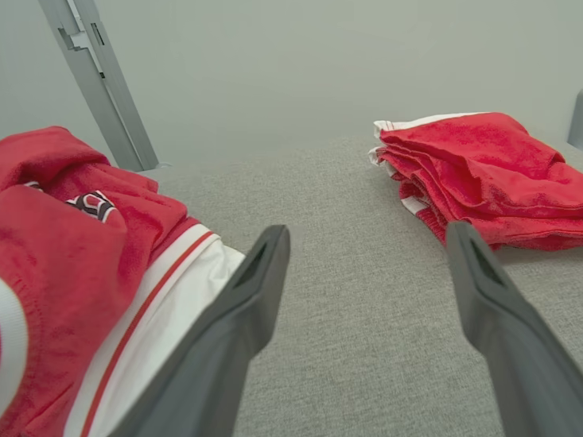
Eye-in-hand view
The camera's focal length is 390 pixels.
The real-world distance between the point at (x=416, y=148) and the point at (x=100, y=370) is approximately 0.243 m.
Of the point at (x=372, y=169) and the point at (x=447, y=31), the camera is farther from the point at (x=447, y=31).
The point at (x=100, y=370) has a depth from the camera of 0.227 m.
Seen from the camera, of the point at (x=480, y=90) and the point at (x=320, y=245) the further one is the point at (x=480, y=90).
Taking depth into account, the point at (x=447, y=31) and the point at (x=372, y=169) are 0.509 m apart.
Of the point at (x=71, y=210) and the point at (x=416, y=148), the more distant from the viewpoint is the point at (x=416, y=148).
